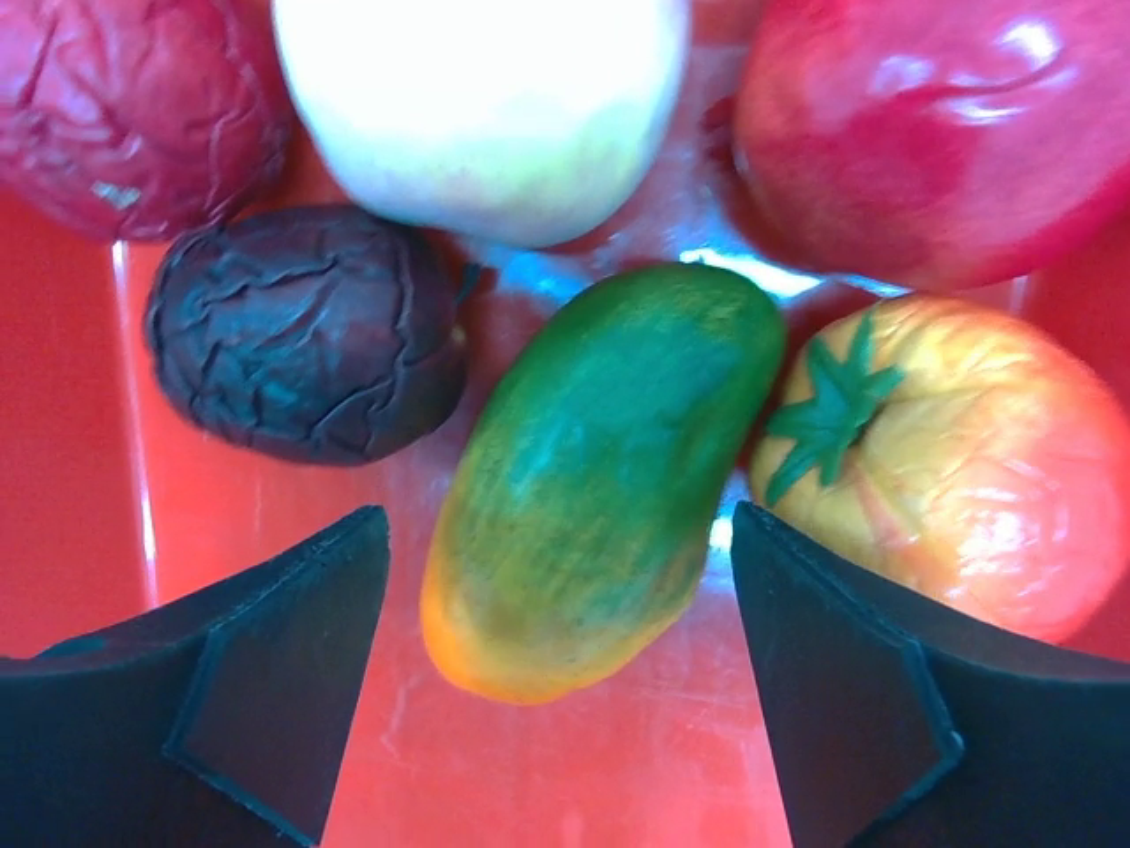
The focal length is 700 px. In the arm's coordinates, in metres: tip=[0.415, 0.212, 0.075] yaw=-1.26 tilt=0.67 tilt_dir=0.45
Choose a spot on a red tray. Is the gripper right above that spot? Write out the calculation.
Red tray: pixel (131, 511)
Going straight down, the gripper lands at: (559, 521)
Gap right in the picture ~ -0.142 m
Gap up in the picture ~ -0.021 m
Picture right, in the arm's axes = (cos(yaw), sin(yaw)) = (cos(-1.26), sin(-1.26)) = (0.306, -0.952)
Picture up, in the arm's axes = (-sin(yaw), cos(yaw)) = (0.952, 0.306)
Move = gap right * picture right + gap up * picture up = -0.142 * (0.306, -0.952) + (-0.021) * (0.952, 0.306) = (-0.063, 0.129) m
New position = tip + move = (0.415, 0.212) + (-0.063, 0.129) = (0.352, 0.341) m
Distance to move = sqrt((-0.063)**2 + 0.129**2) = 0.144 m
Lined up (within 0.02 m)? 0.144 >= 0.02, so no
